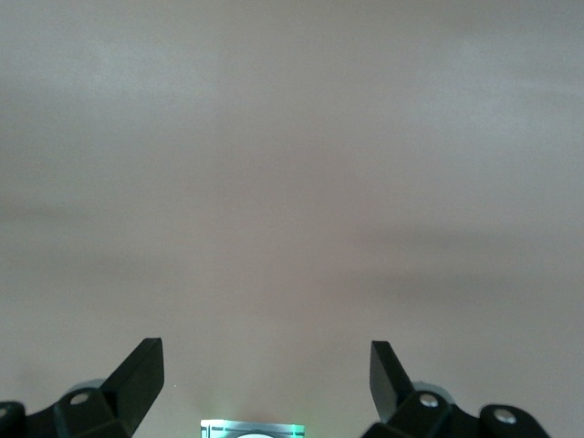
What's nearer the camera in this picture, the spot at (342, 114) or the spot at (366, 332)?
the spot at (342, 114)
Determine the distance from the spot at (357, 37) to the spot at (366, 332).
about 18.7 in
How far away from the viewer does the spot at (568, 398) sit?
about 25.4 in
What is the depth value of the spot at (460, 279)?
about 23.4 in
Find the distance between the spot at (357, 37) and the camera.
about 20.1 in
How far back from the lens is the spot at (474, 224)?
about 22.6 in
